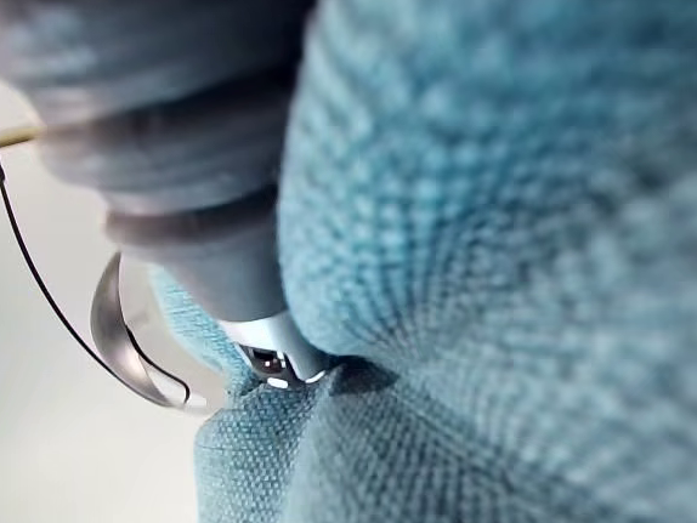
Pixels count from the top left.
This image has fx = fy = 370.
1. How far into the scene is the spot at pixel [267, 166], counting from the camera? Use centimetres. Roughly is fine.
6 centimetres.
2. What's the distance to the spot at pixel [491, 197] from the camera position? Use centimetres. Roughly is fine.
5 centimetres.
3. In terms of distance to the camera, which is greater: the spot at pixel [336, 435] or the spot at pixel [583, 128]?
The spot at pixel [336, 435].
4. From the camera's point of view, which is nearer: the spot at pixel [564, 293] or the spot at pixel [254, 416]?
The spot at pixel [564, 293].
5. distance camera the spot at pixel [158, 250]
Use centimetres. Roughly is fine.
6 centimetres.
6. What distance is there between the spot at pixel [267, 166] and the spot at pixel [583, 128]? Use centimetres. Roughly is fine.
4 centimetres.
7. Say how far the spot at pixel [491, 197] is from the spot at pixel [158, 250]. Use centimetres. Roughly is fine.
5 centimetres.
8. How much is the distance from the spot at pixel [336, 435] to the spot at pixel [254, 416]? Use centimetres. Roughly is fine.
3 centimetres.
